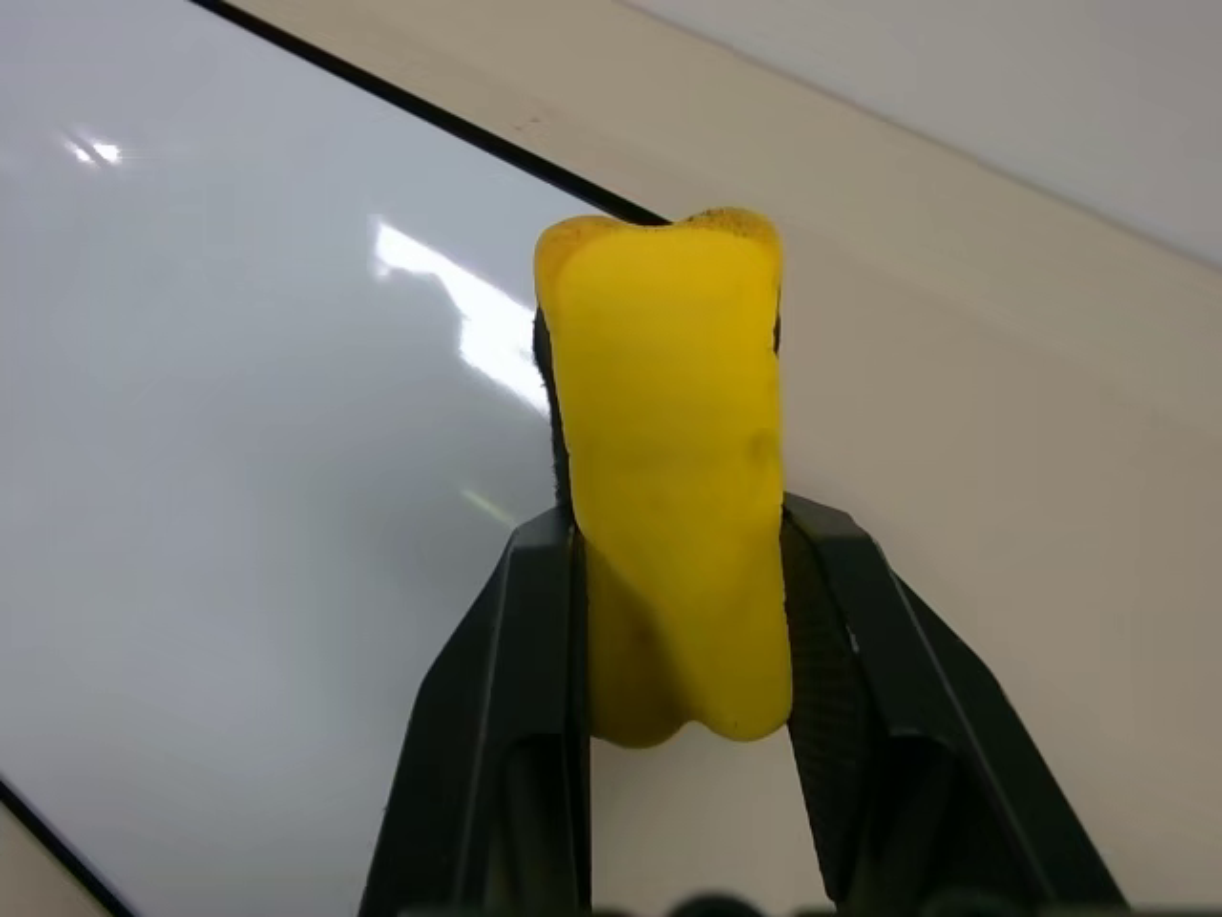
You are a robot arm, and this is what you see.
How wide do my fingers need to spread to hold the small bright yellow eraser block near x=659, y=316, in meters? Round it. Roughly 0.02 meters.
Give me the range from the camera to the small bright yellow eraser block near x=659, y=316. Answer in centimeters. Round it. Roughly 8 centimeters.
